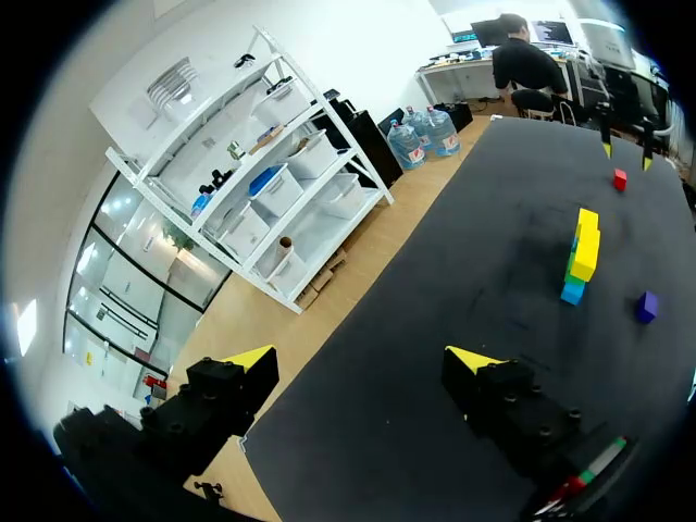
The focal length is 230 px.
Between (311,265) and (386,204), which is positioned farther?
(386,204)

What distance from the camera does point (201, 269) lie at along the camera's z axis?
2482 mm

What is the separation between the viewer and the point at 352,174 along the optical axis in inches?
61.71

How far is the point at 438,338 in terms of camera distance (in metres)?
0.305

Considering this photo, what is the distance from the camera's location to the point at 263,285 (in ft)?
4.489

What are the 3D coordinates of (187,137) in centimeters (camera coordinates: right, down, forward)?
(-116.1, -87.1, 104.2)

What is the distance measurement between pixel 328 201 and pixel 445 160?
1.073 m

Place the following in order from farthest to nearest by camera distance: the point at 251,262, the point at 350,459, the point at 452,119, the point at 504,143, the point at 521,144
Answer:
the point at 452,119, the point at 251,262, the point at 504,143, the point at 521,144, the point at 350,459

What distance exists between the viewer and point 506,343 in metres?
0.246

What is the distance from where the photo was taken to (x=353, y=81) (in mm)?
1609

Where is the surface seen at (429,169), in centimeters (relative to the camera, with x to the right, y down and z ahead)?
(60.1, -82.9, 177.3)

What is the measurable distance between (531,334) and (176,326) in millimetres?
3540

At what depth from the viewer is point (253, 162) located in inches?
43.48

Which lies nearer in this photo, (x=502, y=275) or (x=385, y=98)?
(x=502, y=275)

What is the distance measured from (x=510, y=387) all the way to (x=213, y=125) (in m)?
1.848

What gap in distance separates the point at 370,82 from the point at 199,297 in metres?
3.262

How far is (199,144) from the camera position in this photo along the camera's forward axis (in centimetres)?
114.9

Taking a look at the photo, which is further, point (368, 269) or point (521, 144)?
point (368, 269)

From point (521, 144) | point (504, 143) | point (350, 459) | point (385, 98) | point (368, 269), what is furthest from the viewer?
point (385, 98)

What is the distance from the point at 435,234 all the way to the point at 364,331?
0.222m

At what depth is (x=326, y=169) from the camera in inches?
54.45

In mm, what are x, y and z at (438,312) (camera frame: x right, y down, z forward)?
(122, 71, 329)

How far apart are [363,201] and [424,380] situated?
1.502 m
